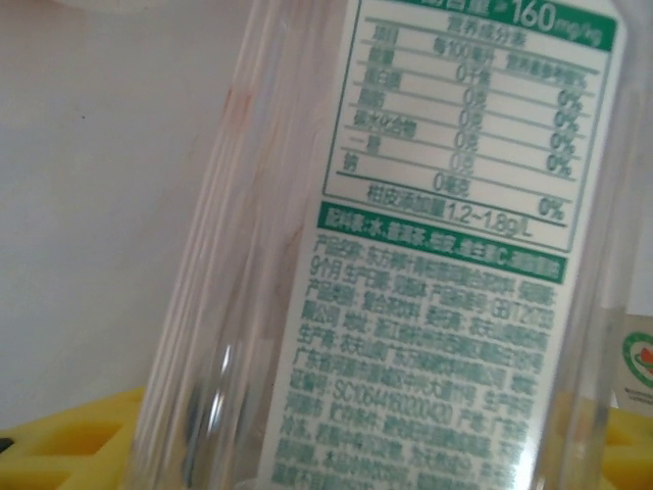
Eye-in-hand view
Measured from the camera, the closer of the point at column 448, row 380 and the point at column 176, row 156 is the point at column 448, row 380.
The distance from the camera to the point at column 17, row 153 comes out to 97 millimeters.
The distance from the camera to the point at column 156, row 31 comes out to 101 millimeters.
Seen from the camera, the point at column 142, row 328 lies at a depth of 95 millimeters.
The point at column 44, row 252 is at a depth of 96 millimeters.
The camera sees the point at column 112, row 137 at a depth of 98 millimeters.
